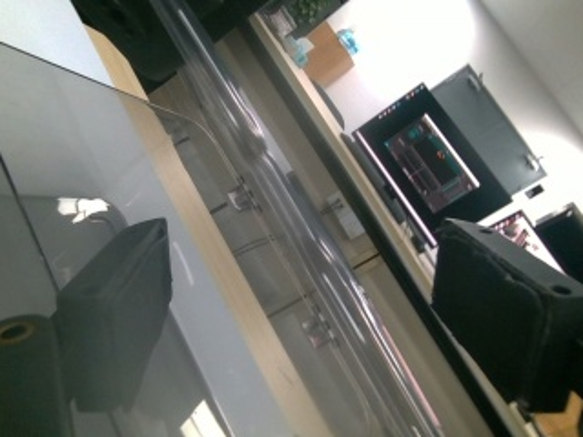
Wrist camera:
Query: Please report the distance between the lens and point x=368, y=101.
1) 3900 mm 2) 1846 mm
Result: 1) 3900 mm
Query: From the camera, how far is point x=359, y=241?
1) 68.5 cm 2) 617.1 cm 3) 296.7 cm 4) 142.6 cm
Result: 4) 142.6 cm
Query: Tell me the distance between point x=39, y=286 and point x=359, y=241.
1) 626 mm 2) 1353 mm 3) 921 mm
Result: 2) 1353 mm
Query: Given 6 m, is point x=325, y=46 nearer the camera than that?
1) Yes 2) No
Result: 1) Yes
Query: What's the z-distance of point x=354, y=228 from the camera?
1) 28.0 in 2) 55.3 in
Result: 2) 55.3 in
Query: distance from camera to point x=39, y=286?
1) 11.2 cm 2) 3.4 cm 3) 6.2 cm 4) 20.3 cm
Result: 1) 11.2 cm
